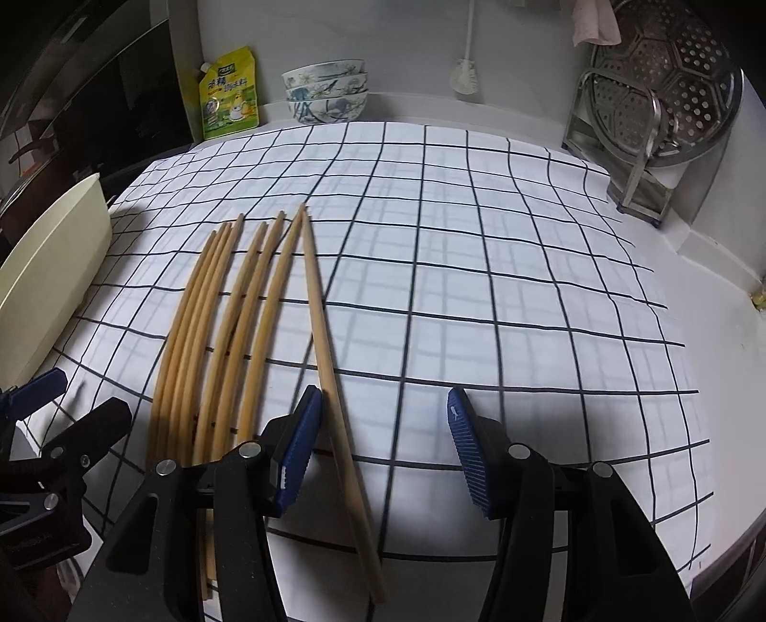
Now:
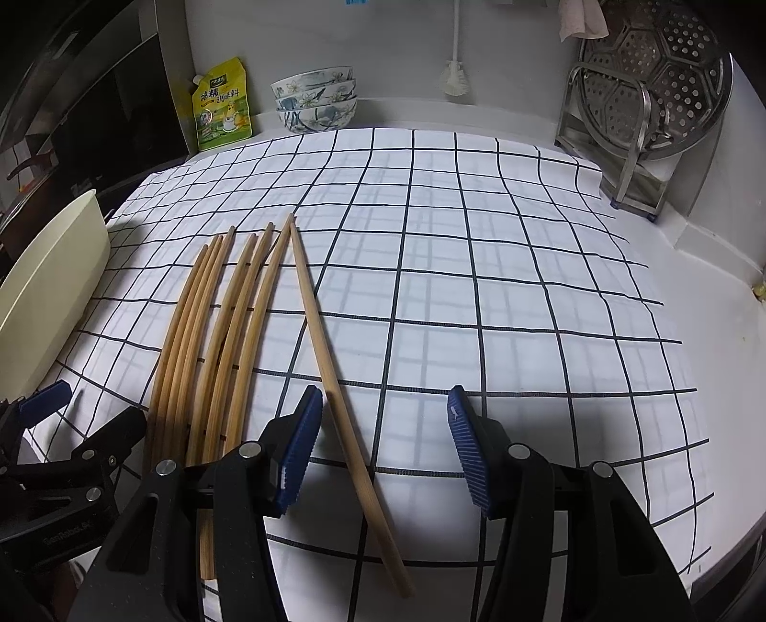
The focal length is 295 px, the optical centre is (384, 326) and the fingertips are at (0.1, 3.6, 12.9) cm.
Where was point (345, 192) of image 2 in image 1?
[358, 184]
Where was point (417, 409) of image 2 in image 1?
[436, 402]
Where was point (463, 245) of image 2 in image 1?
[477, 241]
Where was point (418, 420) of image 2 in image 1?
[437, 414]
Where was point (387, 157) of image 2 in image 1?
[398, 151]
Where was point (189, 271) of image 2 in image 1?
[196, 258]
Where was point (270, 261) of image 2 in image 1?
[282, 250]
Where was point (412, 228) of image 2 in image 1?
[426, 222]
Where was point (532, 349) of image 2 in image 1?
[546, 346]
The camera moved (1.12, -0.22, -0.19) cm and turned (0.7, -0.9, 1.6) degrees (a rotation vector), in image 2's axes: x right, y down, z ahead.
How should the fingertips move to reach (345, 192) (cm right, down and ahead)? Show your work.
Match in image 1: (358, 184)
Lens distortion: small
With the camera's turn undone = (358, 184) rotated by (-0.7, 0.9, -1.6) degrees = (359, 189)
Disparity in x = 359 - 345 = 14 px
Pixels from centre = 359 - 384 = -25 px
Depth = (focal length · move right - pixels from centre · move ahead) / disparity = (295 · 1.12 - (-25) · (-0.19)) / 14 = (330.4 - 4.75) / 14 = 325.65 / 14 = 23.3 cm
Right of the camera ≈ -3.3 cm
Down from the camera ≈ -11.4 cm
From the fingertips = (right, down, depth) - fingertips = (-3.3, -11.4, 23.3) - (0.1, 3.6, 12.9) = (-3.4, -15.0, 10.4) cm
Between the fingers? no
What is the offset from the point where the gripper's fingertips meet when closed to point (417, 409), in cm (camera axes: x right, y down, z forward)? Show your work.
Match in image 1: (436, 402)
Lens distortion: small
With the camera's turn undone = (436, 402) rotated by (-0.7, 0.9, -1.6) degrees = (443, 405)
Disparity in x = 443 - 417 = 26 px
Pixels from centre = 443 - 384 = 59 px
Depth = (focal length · move right - pixels from centre · move ahead) / disparity = (295 · 1.12 - 59 · (-0.19)) / 26 = (330.4 - (-11.21)) / 26 = 341.61 / 26 = 13.1 cm
Right of the camera = (x - centre x) · depth / focal length = (417 - 384) · 13.1 / 295 = 1.5 cm
Down from the camera = (y - centre y) · depth / focal length = (409 - 326) · 13.1 / 295 = 3.7 cm
From the fingertips = (right, down, depth) - fingertips = (1.5, 3.7, 13.1) - (0.1, 3.6, 12.9) = (1.4, 0.1, 0.2) cm
Between the fingers? yes
